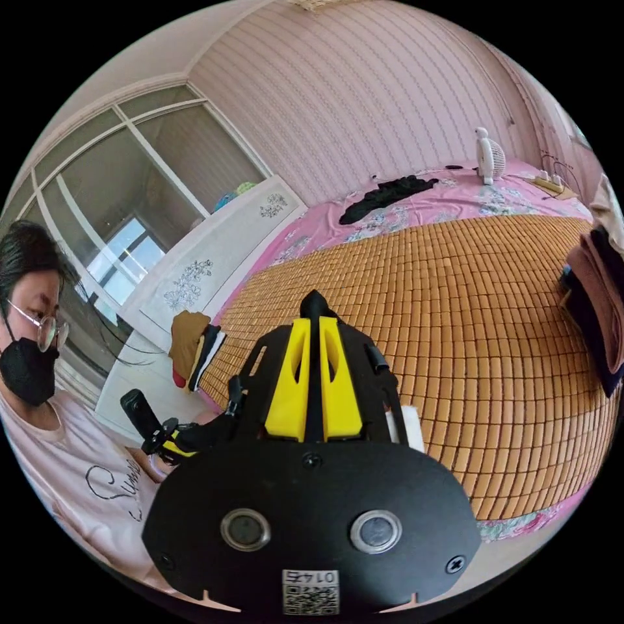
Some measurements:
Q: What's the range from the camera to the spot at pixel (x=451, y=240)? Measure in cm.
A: Close to 50.1 cm.
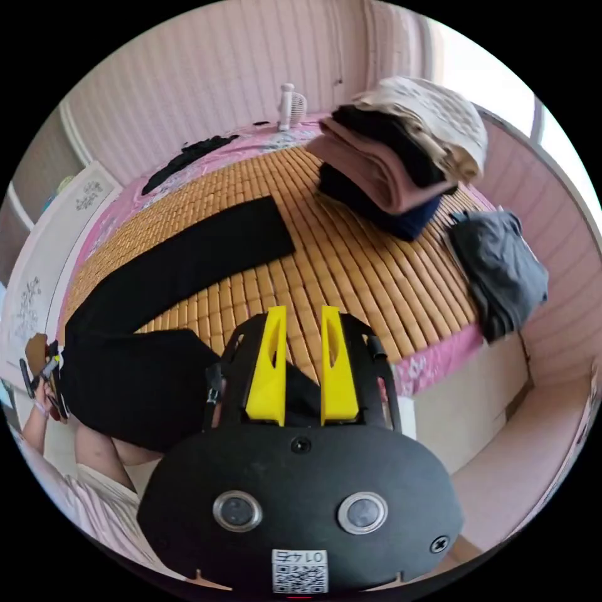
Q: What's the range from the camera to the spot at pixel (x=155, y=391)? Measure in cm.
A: Close to 24.7 cm.
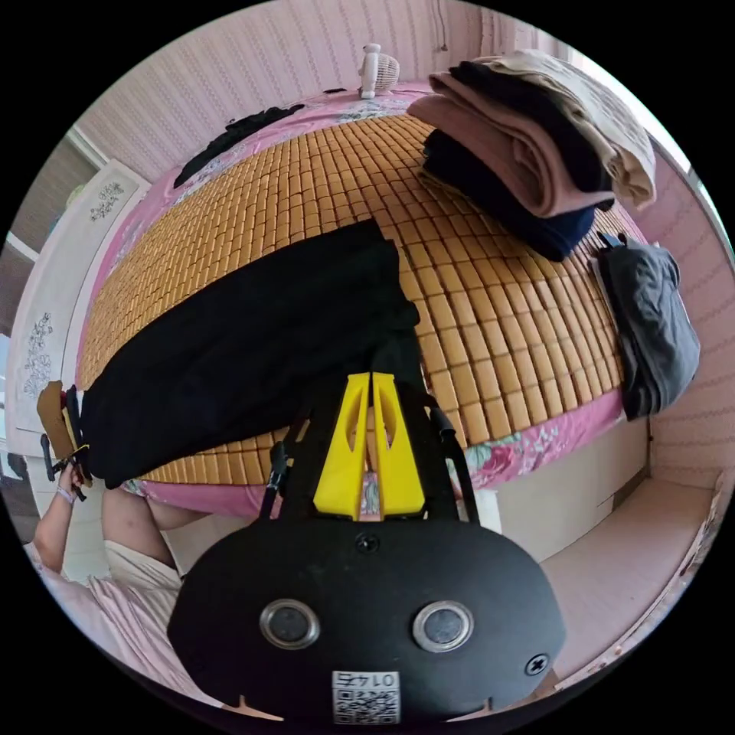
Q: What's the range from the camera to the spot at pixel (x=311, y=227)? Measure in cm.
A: Close to 28.9 cm.
